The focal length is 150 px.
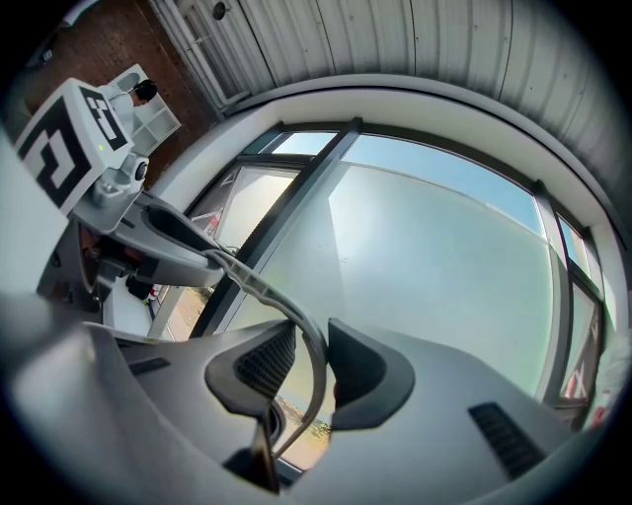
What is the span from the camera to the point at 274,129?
4.559ft

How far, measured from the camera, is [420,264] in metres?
0.53

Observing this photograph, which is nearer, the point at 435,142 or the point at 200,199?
the point at 435,142

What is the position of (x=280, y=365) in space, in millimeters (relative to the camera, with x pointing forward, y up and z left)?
(78, -74, 21)

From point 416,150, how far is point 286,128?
1401mm

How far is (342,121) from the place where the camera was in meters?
1.13

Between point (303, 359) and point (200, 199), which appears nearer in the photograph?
point (303, 359)

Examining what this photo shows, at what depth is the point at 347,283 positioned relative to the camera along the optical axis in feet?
1.89

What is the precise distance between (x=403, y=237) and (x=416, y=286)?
0.22 meters

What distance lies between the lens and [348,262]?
61.2cm

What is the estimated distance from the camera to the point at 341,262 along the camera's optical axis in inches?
24.41

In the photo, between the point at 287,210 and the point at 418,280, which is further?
the point at 287,210

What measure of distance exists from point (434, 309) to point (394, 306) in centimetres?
15.6

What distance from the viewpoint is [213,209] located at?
46.84 inches

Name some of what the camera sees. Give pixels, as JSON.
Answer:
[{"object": "window", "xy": [445, 266]}]

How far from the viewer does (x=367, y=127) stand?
1032 mm

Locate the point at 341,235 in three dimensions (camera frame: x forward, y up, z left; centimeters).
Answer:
(67.8, 6.0, -12.1)

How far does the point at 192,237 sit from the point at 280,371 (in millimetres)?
156
